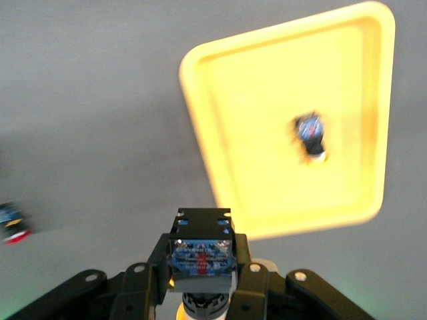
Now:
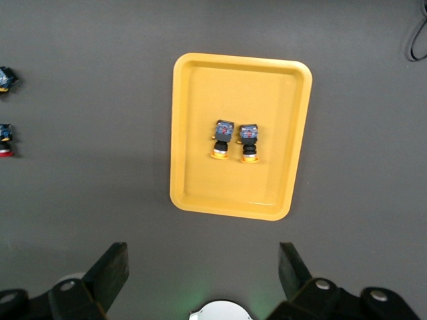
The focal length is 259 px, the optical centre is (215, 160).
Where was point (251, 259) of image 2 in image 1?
[340, 261]
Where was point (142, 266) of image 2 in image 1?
hidden
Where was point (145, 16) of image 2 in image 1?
[116, 11]
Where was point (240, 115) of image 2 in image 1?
[291, 107]
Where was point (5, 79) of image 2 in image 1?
out of view
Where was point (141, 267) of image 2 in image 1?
hidden
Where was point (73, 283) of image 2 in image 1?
on the gripper
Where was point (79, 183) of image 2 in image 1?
[116, 239]
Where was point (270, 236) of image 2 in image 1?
[359, 234]
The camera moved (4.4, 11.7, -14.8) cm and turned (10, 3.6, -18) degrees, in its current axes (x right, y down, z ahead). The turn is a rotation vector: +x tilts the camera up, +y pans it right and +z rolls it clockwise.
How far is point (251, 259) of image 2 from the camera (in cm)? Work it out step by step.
Same point in image 1: (340, 261)
Lens distortion: small
Corrected for the turn = (340, 261) rotated by (-10, -3.6, 18) degrees = (285, 349)
Parallax in y = 349 − 259 = 90 px
Pixels from centre = 349 − 160 = 189 px
Depth = (focal length × move down − pixels from centre × move ahead) ÷ parallax = (259 × 11.7 − 189 × (-14.8)) ÷ 90 = (3030.3 − (-2797.2)) ÷ 90 = 5827.5 ÷ 90 = 64.8 cm
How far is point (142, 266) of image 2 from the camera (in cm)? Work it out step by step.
Same point in image 1: hidden, so can't triangulate
Depth ≈ 68.1 cm
